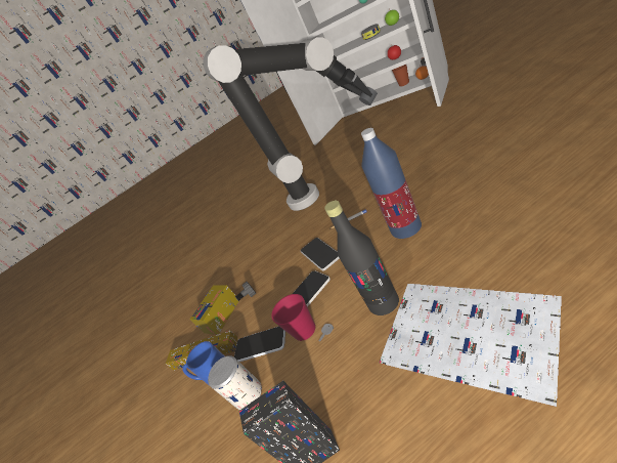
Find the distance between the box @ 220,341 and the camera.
36.7 inches.
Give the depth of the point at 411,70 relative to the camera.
70.8 inches.
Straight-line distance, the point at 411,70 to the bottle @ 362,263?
57.8 inches.
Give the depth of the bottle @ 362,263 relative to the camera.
27.9 inches.
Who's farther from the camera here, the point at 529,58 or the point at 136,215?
The point at 136,215.
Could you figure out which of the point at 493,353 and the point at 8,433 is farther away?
The point at 8,433.
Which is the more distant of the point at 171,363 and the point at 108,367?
The point at 108,367.
